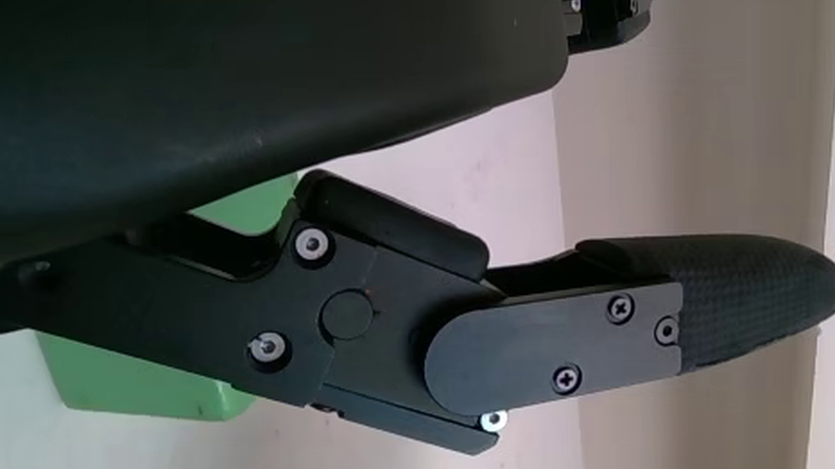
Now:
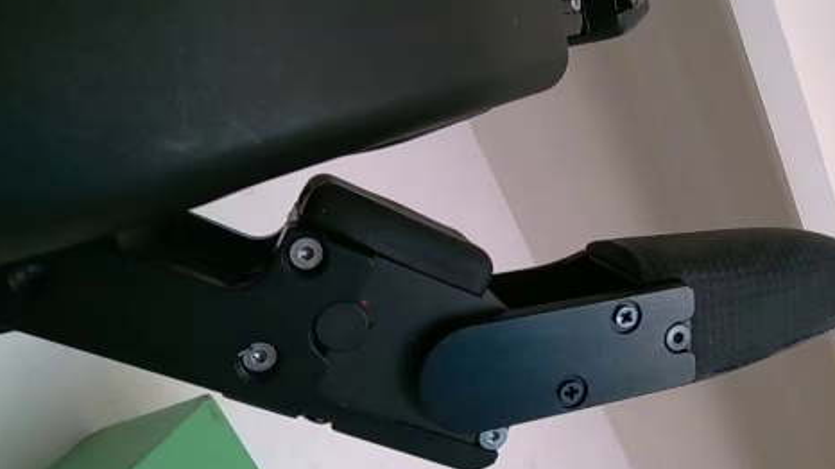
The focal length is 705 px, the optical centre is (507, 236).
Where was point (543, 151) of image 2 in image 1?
[598, 80]
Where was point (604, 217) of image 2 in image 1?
[633, 166]
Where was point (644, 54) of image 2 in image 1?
[732, 18]
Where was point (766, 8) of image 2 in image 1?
out of view
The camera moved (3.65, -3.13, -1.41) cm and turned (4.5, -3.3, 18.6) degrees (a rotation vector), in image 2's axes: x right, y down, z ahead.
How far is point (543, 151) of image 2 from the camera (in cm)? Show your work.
In image 1: (598, 80)
Lens distortion: small
Without the rotation = (598, 80) rotated by (-4.5, 3.3, -18.6) degrees = (592, 108)
Shift in x = 592 - 543 = 49 px
Pixels from centre = 592 - 507 = 85 px
Depth = (focal length · move right - pixels from centre · move ahead) / shift = (705 · 3.65 - 85 · (-1.41)) / 49 = (2573.25 - (-119.85)) / 49 = 2693.1 / 49 = 55.0 cm
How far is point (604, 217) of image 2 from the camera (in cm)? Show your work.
In image 1: (633, 166)
Lens distortion: small
Without the rotation = (633, 166) rotated by (-4.5, 3.3, -18.6) degrees = (653, 177)
Shift in x = 653 - 604 = 49 px
Pixels from centre = 653 - 507 = 146 px
Depth = (focal length · move right - pixels from centre · move ahead) / shift = (705 · 3.65 - 146 · (-1.41)) / 49 = (2573.25 - (-205.86)) / 49 = 2779.11 / 49 = 56.7 cm
